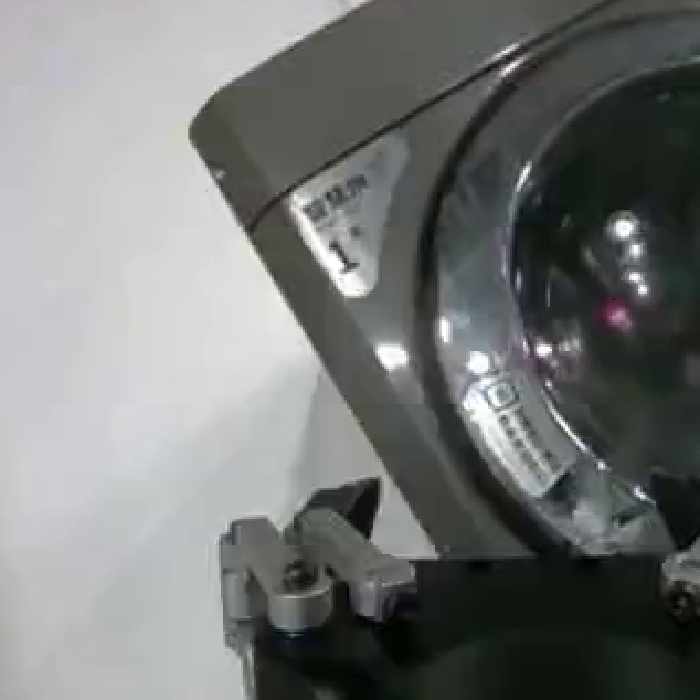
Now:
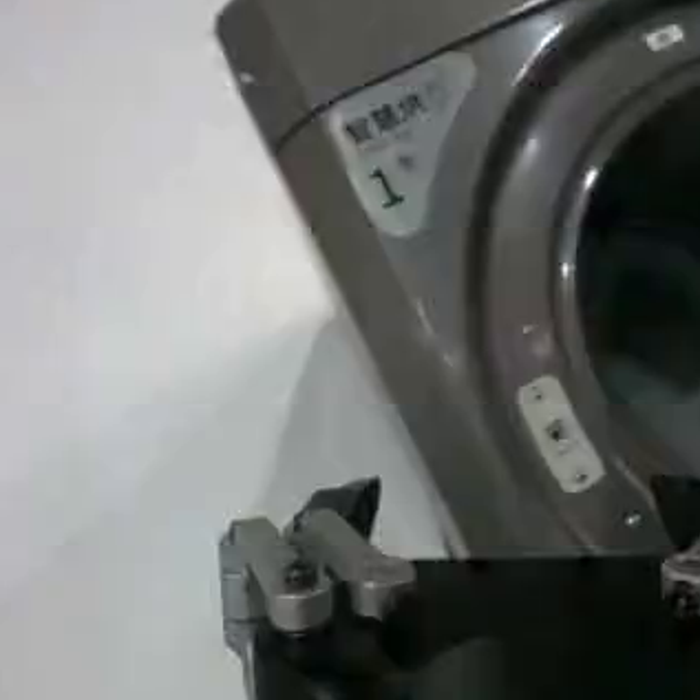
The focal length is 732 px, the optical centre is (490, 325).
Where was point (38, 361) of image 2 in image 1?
[65, 422]
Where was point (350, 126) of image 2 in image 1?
[308, 207]
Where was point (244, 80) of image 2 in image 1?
[218, 176]
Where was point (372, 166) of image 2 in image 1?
[328, 239]
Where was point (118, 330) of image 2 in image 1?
[133, 386]
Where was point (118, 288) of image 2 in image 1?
[130, 348]
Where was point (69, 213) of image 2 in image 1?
[79, 284]
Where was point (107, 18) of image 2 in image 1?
[95, 101]
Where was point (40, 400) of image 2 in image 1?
[70, 458]
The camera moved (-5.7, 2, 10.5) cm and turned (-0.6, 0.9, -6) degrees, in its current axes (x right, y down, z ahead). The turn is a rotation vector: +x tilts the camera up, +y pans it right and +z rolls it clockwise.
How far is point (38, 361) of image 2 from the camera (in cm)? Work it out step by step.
Same point in image 1: (65, 422)
Lens distortion: small
Without the rotation = (65, 422) rotated by (0.6, -0.9, 6) degrees = (42, 369)
Shift in y = 369 − 361 = 8 px, too small to triangulate
Estimated depth ≈ 120.8 cm
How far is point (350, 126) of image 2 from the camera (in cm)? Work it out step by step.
Same point in image 1: (308, 207)
Lens distortion: small
Without the rotation = (308, 207) rotated by (0.6, -0.9, 6) degrees = (309, 180)
Shift in y = 180 − 126 = 54 px
Pixels from centre = 180 − 325 = -145 px
Depth = (focal length × move down − pixels from centre × move ahead) ÷ shift = (732 × 2 − (-145) × 10.5) ÷ 54 = (1464 − (-1522.5)) ÷ 54 = 2986.5 ÷ 54 = 55.3 cm
